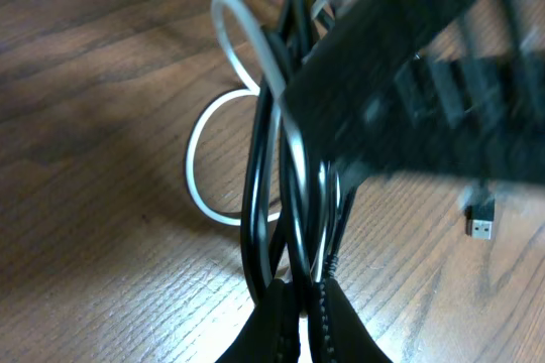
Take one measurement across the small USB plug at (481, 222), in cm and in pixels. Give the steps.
Actual span: about 2.6 cm
Edges: (481, 203), (481, 238)
Apparent span = 238 - 203 = 35 px
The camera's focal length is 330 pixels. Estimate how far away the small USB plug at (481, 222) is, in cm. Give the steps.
Distance = focal length * actual span / apparent span = 330 * 2.6 / 35 = 24.5 cm
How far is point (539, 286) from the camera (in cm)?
26.1
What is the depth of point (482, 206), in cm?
23.9
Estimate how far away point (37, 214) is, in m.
0.128
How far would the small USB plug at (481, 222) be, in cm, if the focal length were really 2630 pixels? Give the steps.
Distance = focal length * actual span / apparent span = 2630 * 2.6 / 35 = 195.4 cm
